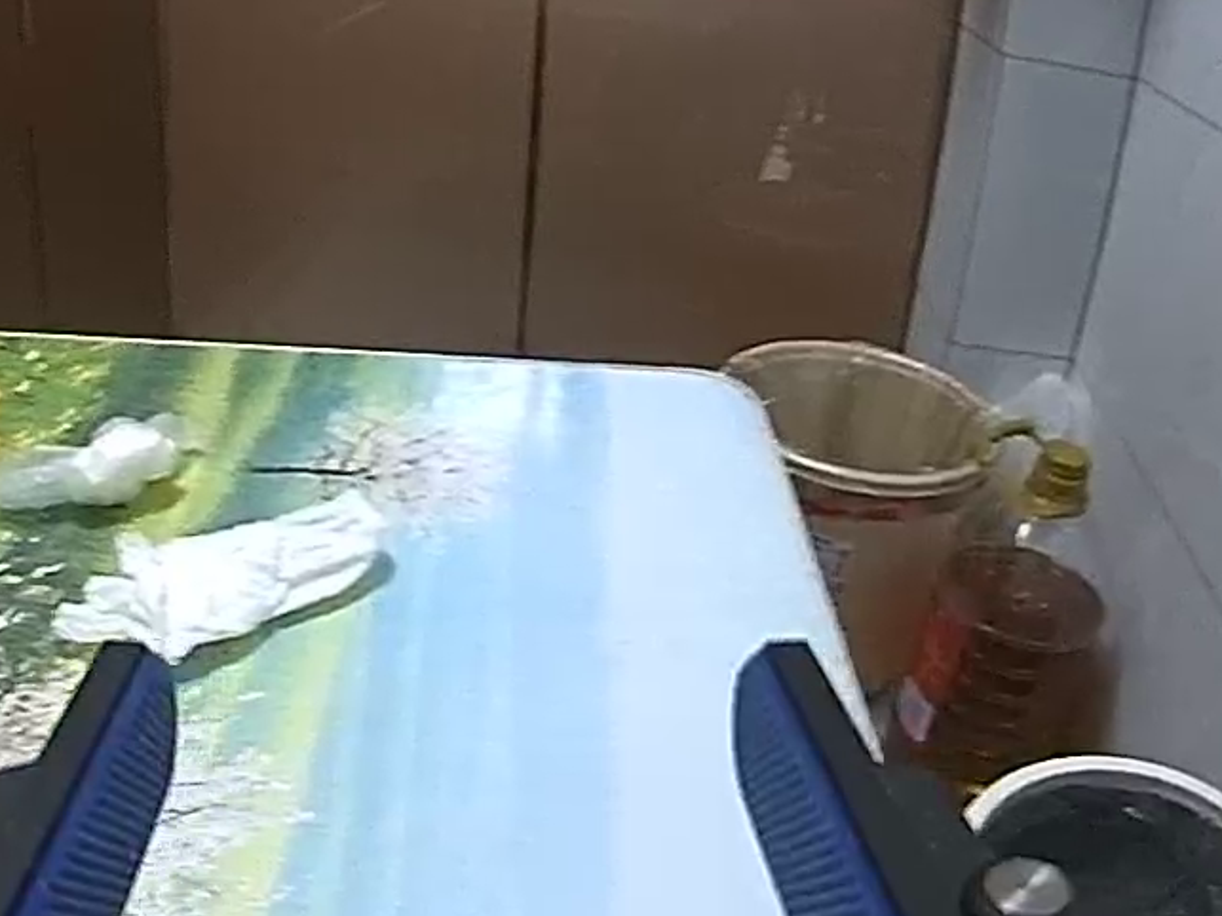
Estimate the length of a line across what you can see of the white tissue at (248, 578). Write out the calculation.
Actual size ≈ 13.0 cm
Edges: (55, 614), (379, 554)
Apparent size = sqrt((379 - 55)^2 + (614 - 554)^2) = 330 px
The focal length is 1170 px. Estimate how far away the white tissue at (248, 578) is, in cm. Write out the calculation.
Depth = focal length * actual size / apparent size = 1170 * 13.0 / 330 = 46.1 cm
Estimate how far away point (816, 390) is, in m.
1.122
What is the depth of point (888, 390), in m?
1.115
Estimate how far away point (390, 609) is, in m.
0.454
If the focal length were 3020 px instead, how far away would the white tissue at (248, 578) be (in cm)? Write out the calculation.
Depth = focal length * actual size / apparent size = 3020 * 13.0 / 330 = 119.0 cm
